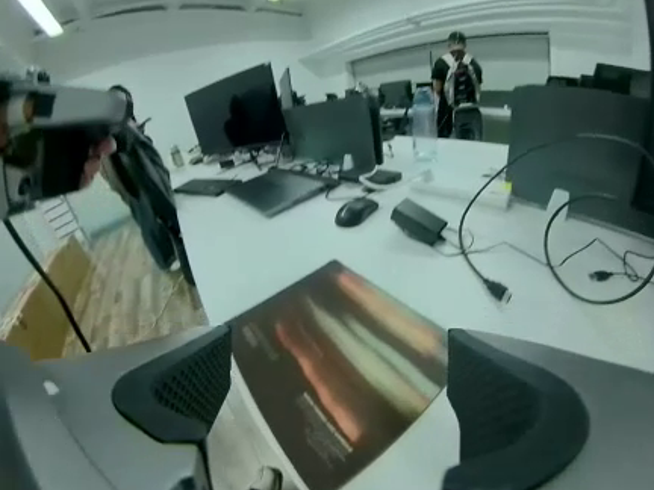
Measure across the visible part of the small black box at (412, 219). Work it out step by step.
Physical size ≈ 8.7 cm
Endpoints: (395, 209), (440, 236)
Size in pixels = √((440 - 395)² + (236 - 209)²) = 52 px
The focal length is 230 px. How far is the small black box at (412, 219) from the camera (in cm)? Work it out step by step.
Distance from the camera = focal length · physical size / size in pixels = 230 · 8.7 / 52 = 38.5 cm
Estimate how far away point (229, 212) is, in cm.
62.5
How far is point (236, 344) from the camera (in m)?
0.245
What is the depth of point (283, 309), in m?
0.289
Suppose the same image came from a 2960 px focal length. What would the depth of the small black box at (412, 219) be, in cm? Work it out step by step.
Distance from the camera = focal length · physical size / size in pixels = 2960 · 8.7 / 52 = 495.2 cm
